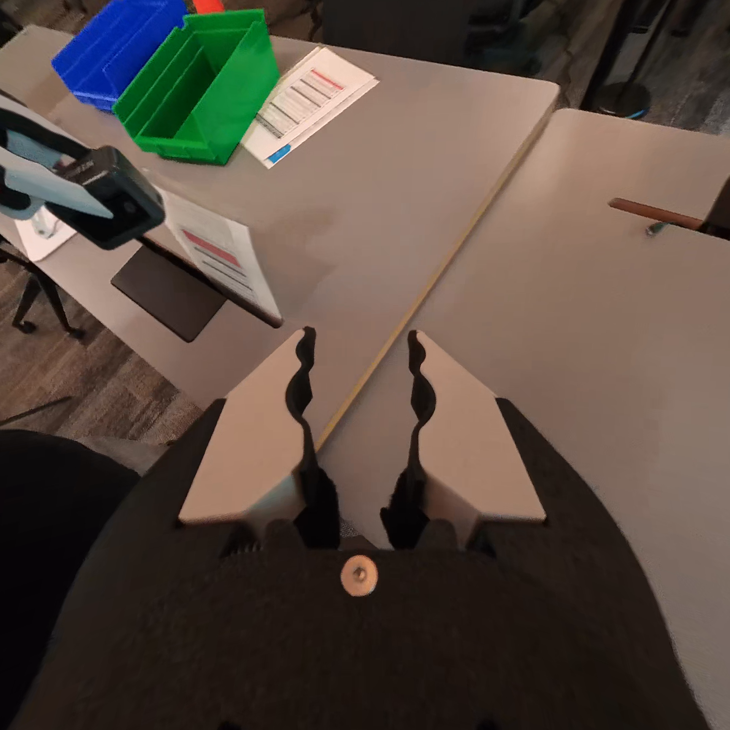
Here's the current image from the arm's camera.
Prompt: What depth would a depth sensor at the camera report for the point at (311,113)?
Response: Approximately 61.8cm

Prompt: Compare the depth of the point at (722,212) and the point at (572,462); which is closer to the camera?
Response: The point at (572,462)

Prompt: In terms of distance to the camera, which is greater: the point at (133,354) or the point at (81,182)?
Response: The point at (133,354)

Prompt: Estimate how far from the lens the point at (203,595) is.
Response: Approximately 4.7cm

Prompt: What's the as-the-crow-flies distance from the point at (311,113) to the point at (572,462)?
Response: Approximately 76.0cm

Prompt: distance from camera to the point at (298,57)?
Response: Approximately 68.9cm

